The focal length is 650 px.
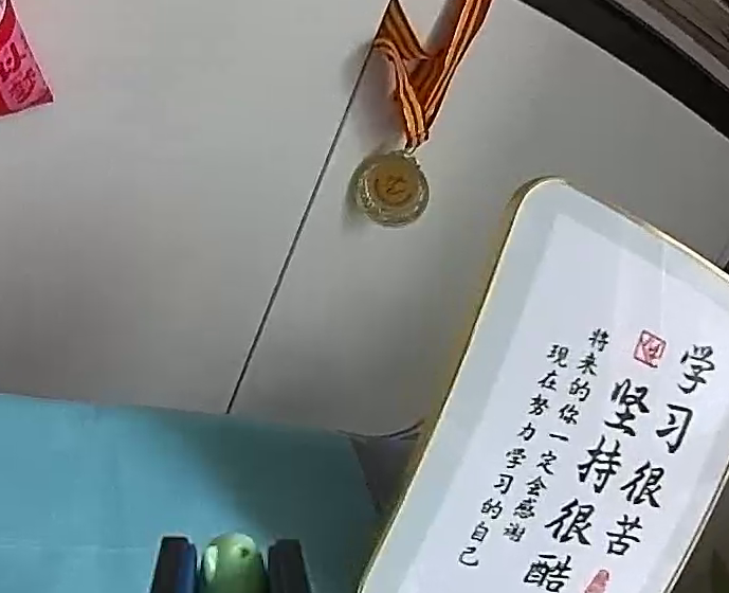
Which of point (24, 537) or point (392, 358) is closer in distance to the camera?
point (24, 537)

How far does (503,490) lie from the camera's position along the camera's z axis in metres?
0.30

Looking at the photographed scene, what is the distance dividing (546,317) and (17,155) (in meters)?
0.40

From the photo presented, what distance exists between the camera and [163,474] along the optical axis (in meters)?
0.33

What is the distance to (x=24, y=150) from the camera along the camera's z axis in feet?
1.45

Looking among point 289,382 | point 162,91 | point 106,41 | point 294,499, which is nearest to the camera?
point 294,499

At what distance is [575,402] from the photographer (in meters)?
0.31

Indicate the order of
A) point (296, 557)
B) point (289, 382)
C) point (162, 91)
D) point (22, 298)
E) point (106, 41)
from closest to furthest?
point (296, 557)
point (106, 41)
point (162, 91)
point (22, 298)
point (289, 382)

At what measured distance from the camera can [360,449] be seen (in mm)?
417

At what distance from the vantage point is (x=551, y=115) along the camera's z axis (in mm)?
565

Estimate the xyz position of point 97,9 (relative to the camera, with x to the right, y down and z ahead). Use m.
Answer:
(-0.178, -0.213, 0.405)

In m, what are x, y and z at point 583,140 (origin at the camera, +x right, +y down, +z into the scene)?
(0.213, -0.153, 0.589)

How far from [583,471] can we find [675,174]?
1.500ft

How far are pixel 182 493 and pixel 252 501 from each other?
40 mm

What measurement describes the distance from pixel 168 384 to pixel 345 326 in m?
0.18

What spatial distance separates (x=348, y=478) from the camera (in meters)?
0.39

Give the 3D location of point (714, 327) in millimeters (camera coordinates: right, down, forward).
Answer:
(193, 10, 319)

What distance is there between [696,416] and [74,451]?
341 mm

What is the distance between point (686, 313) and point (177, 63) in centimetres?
37.6

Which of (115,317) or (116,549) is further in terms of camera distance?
(115,317)

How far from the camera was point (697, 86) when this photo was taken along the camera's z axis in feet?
2.00

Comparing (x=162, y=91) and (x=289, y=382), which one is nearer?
(x=162, y=91)

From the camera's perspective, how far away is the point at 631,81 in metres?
0.56
